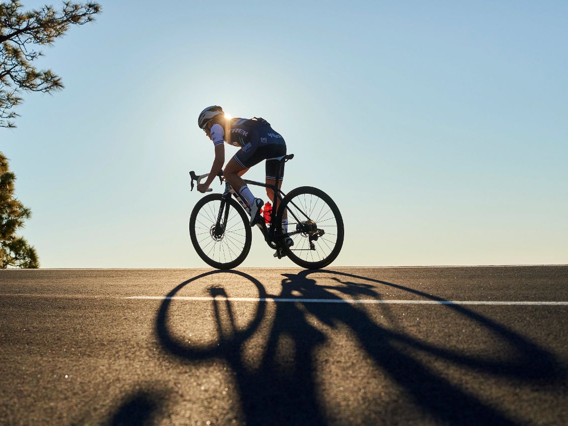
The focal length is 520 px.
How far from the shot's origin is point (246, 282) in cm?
529

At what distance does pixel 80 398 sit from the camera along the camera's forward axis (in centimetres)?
224

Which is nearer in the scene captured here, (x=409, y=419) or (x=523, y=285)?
(x=409, y=419)

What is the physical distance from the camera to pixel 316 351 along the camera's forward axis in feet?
8.77

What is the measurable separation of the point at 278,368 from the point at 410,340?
0.78 m

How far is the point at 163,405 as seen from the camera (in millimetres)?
2096

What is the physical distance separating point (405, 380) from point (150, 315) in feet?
7.04

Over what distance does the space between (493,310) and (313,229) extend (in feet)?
9.86

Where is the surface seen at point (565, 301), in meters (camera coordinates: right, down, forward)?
(1.94, 0.61, 3.57)

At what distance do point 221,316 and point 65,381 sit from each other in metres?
1.25

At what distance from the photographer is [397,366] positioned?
7.84ft

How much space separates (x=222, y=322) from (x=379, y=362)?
1.27 meters

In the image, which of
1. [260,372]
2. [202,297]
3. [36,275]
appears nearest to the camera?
[260,372]

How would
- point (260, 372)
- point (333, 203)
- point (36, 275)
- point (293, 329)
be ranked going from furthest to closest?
point (36, 275), point (333, 203), point (293, 329), point (260, 372)

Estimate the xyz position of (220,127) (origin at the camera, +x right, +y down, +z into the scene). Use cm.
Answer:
(-84, -112, 677)

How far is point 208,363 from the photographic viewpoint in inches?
102

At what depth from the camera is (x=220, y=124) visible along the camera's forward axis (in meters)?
6.82

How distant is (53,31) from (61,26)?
0.88 feet

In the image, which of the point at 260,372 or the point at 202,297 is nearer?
the point at 260,372

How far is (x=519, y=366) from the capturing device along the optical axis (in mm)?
2329

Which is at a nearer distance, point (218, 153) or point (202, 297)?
point (202, 297)

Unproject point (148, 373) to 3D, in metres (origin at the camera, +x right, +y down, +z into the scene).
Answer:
(-0.66, 0.78, 2.50)

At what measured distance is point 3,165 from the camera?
21.4m
